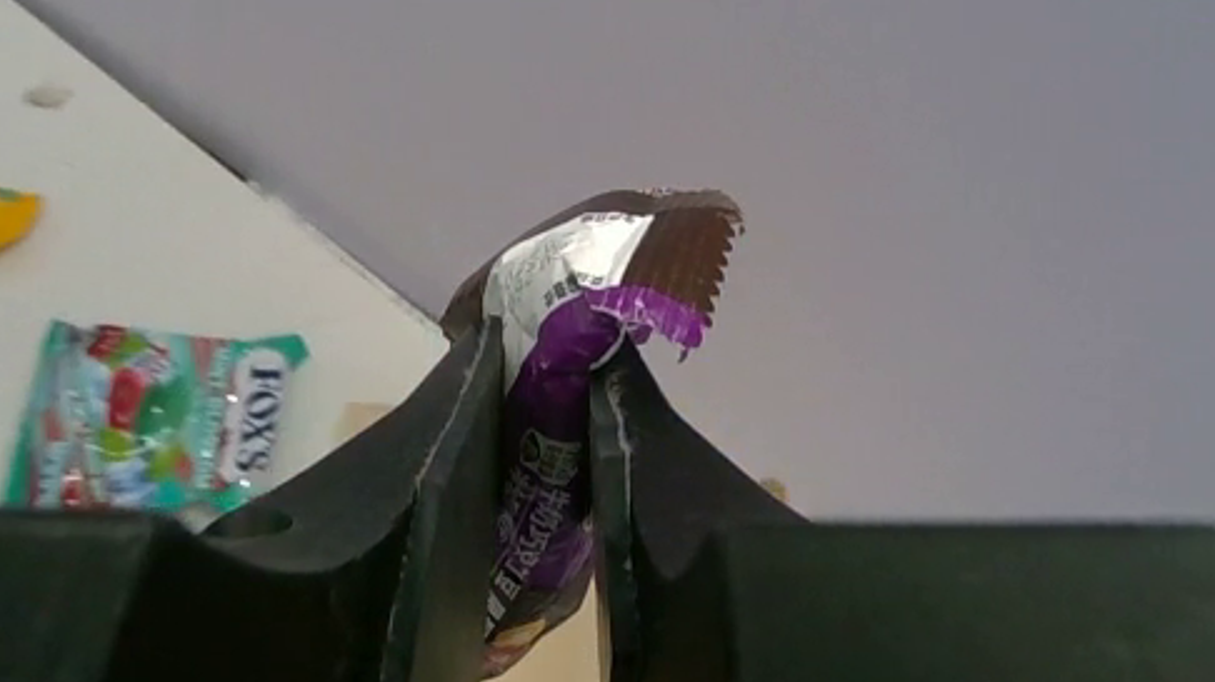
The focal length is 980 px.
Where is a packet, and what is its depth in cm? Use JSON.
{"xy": [143, 420], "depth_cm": 60.1}
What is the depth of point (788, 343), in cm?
57.1
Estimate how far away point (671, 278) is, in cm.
13.2
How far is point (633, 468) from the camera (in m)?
0.090
